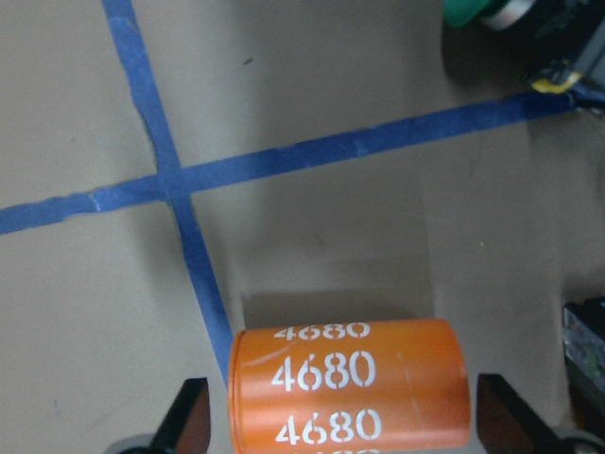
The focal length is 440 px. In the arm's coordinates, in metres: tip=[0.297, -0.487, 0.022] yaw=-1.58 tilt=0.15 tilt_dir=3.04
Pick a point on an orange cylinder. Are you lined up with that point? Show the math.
Orange cylinder: at (376, 387)
Where the gripper would land: (339, 385)
Gap right in the picture ≈ 0.012 m
Gap up in the picture ≈ 0.010 m
Picture right, in the arm's axes = (cos(yaw), sin(yaw)) = (cos(-1.58), sin(-1.58)) = (-0.009, -1.000)
Picture up, in the arm's axes = (-sin(yaw), cos(yaw)) = (1.000, -0.009)
Move = gap right × picture right + gap up × picture up = 0.012 × (-0.009, -1.000) + 0.010 × (1.000, -0.009) = (0.010, -0.012) m
New position = tip + move = (0.297, -0.487) + (0.010, -0.012) = (0.307, -0.499) m
Distance to move = √(0.010² + (-0.012)²) = 0.016 m
Lined up (within 0.02 m)? 0.016 < 0.02, so yes
